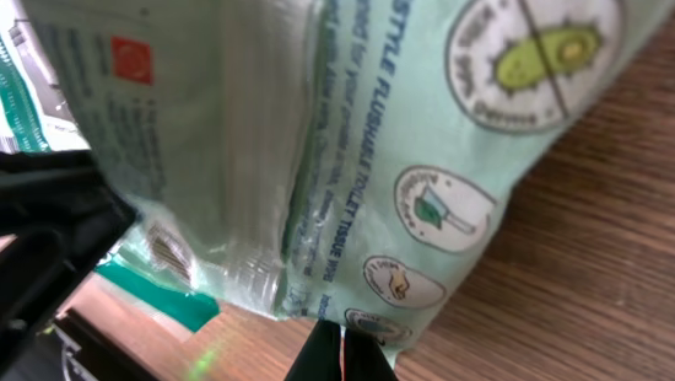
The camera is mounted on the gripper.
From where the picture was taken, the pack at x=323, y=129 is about six centimetres away.
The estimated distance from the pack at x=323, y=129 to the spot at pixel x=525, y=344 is six centimetres.
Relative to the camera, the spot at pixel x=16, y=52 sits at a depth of twelve centimetres.
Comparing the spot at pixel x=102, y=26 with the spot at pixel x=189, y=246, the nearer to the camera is the spot at pixel x=102, y=26.
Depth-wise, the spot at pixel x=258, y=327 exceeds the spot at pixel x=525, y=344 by seven centimetres.
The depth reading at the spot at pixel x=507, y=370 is nine centimetres.
